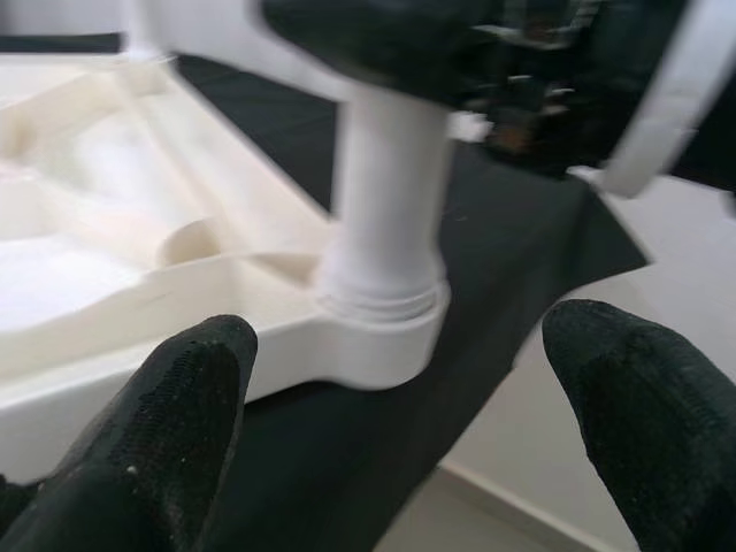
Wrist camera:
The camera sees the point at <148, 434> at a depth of 6.3 cm.
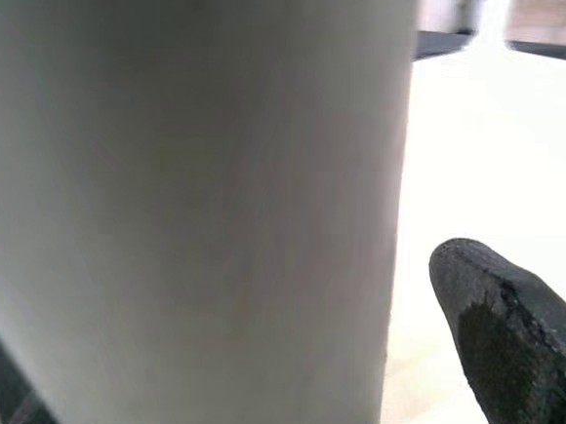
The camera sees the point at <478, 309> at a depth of 7.5 cm.
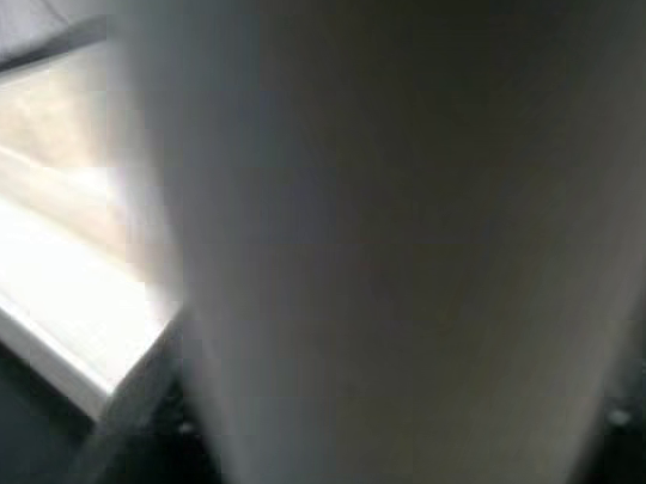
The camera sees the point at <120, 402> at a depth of 6.5 cm.
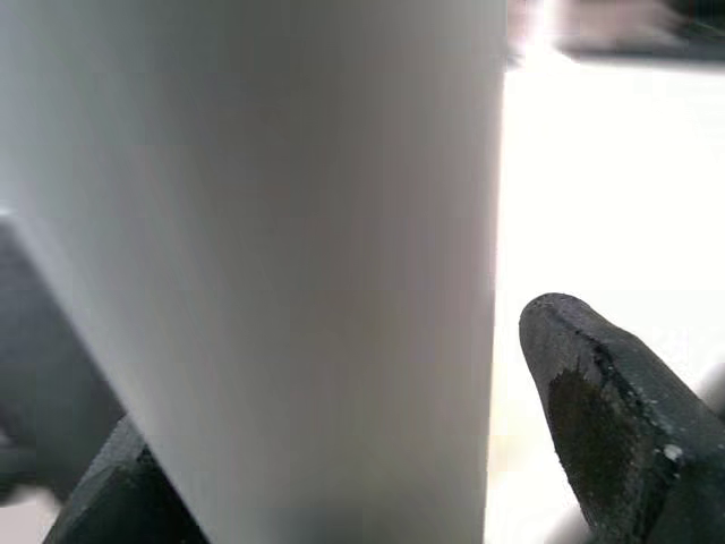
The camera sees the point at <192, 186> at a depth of 3.5 cm.
